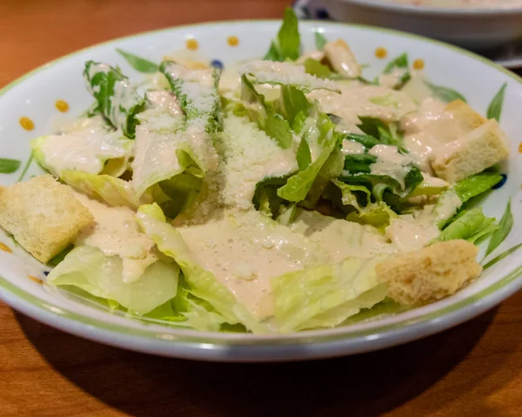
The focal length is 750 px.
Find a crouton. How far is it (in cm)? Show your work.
Position in the image: (429, 272)
Endpoints: (381, 281), (475, 259)
Size in pixels = √((475 − 381)² + (281 − 259)²) = 97 px
Real size ≈ 3.0 cm
Depth = focal length × real size / size in pixels = 750 × 3.0 / 97 = 23.2 cm
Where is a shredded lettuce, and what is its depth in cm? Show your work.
Position in the image: (113, 283)
Endpoints: (56, 267), (176, 292)
Size in pixels = √((176 − 56)² + (292 − 267)²) = 123 px
Real size ≈ 4.2 cm
Depth = focal length × real size / size in pixels = 750 × 4.2 / 123 = 25.6 cm
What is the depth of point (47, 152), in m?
0.32
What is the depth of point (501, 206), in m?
0.30
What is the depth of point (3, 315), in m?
0.27
